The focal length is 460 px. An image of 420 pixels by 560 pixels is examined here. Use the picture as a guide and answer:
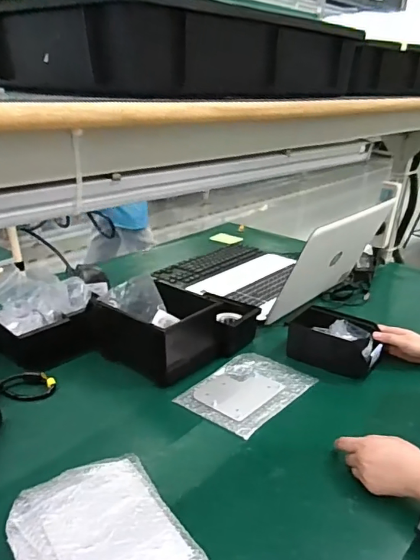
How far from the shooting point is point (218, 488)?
0.58 meters

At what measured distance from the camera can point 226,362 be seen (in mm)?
868

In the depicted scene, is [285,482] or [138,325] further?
[138,325]

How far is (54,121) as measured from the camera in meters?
0.38

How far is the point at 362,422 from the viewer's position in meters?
0.72

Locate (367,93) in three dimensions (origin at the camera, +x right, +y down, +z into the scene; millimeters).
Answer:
(275, -303, 884)

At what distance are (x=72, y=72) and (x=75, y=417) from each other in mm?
479

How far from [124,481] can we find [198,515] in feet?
0.35

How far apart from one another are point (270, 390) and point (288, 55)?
0.48 m

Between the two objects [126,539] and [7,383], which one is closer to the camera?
[126,539]

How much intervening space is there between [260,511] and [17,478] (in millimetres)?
336

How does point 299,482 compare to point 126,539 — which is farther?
point 299,482

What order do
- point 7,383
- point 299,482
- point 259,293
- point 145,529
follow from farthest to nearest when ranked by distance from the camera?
point 259,293
point 7,383
point 299,482
point 145,529

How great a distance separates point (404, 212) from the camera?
133.9 cm

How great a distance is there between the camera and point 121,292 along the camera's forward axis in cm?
87.6

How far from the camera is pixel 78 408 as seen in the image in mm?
753

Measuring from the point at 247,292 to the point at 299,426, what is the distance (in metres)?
0.50

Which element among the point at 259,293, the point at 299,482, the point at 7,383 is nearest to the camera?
the point at 299,482

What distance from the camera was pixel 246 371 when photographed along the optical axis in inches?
33.06

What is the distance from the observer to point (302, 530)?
522 mm

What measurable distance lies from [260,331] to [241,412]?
11.49 inches

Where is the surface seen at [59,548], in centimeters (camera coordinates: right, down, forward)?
(-16.5, 29.5, 46.1)

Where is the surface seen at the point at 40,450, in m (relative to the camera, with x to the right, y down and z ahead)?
(-0.249, 0.256, 0.656)
